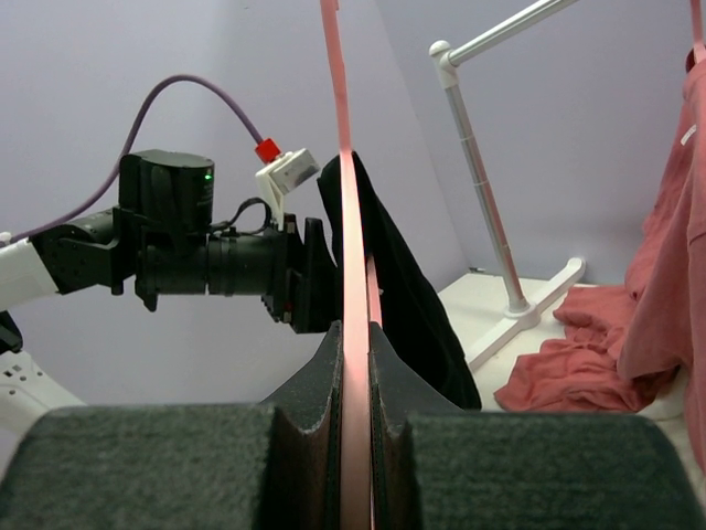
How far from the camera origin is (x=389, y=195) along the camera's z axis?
984mm

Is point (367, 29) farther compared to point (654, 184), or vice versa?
point (367, 29)

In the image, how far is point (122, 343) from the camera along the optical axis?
0.740 meters

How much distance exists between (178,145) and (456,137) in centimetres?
56.1

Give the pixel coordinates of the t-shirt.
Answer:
(404, 287)

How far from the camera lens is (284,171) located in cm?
37.0

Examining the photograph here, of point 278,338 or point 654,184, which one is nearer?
point 654,184

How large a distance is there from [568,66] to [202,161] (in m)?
0.601

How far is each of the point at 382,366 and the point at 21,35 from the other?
0.836 meters

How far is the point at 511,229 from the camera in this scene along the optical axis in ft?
3.066

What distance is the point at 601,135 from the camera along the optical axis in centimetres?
68.3

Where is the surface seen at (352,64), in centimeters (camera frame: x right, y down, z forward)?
(-2.0, -43.9, 91.5)

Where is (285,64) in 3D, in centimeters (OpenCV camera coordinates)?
(-15.0, -40.6, 84.5)

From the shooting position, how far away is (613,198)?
0.716 meters

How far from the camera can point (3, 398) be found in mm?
447

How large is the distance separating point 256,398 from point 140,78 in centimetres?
61.5

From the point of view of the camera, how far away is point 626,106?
63.4 cm

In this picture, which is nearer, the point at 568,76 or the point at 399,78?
the point at 568,76
